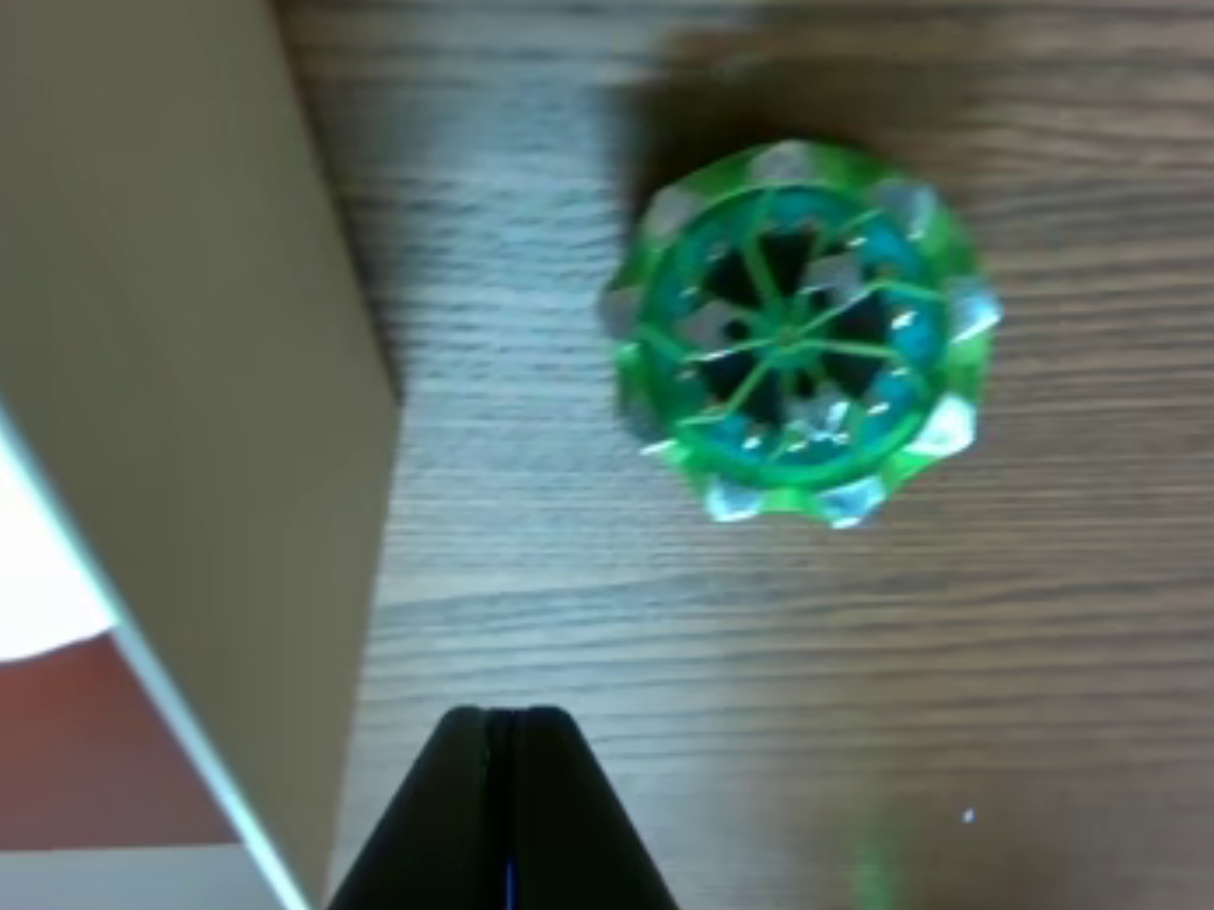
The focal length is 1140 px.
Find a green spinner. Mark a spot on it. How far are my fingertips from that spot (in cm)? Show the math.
Where the fingertips would meet: at (488, 773), depth ≈ 9.5 cm
Green spinner: at (799, 306), depth ≈ 14.9 cm
Ahead = object depth − fingertip depth = 14.9 − 9.5 = 5.4 cm
Right of the fingertips ≈ 4.1 cm
Down from the fingertips ≈ -4.1 cm
Straight-line distance = √(ahead² + right² + down²) = √(5.4² + 4.1² + (-4.1)²) = 7.9 cm
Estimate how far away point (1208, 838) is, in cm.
28.4
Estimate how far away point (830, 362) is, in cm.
15.0
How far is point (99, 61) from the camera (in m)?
0.111
